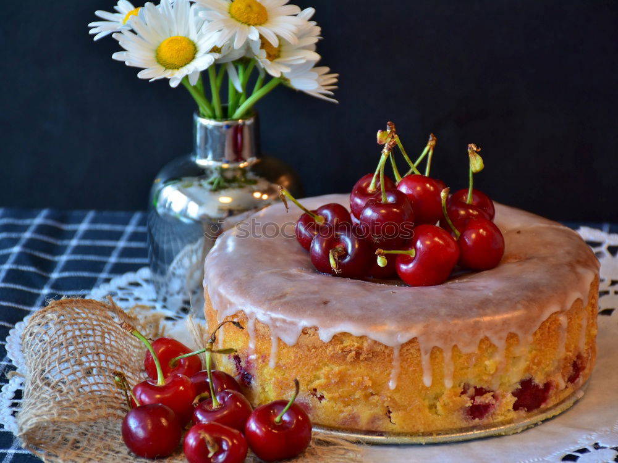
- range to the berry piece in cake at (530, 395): 51.2 centimetres.
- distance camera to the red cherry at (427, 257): 51.1 centimetres.
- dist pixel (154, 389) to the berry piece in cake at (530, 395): 16.0 centimetres.
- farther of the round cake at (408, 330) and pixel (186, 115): Pixel (186, 115).
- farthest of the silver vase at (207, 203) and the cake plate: The silver vase.
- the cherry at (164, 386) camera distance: 50.0 centimetres.
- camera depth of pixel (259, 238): 57.3 centimetres.
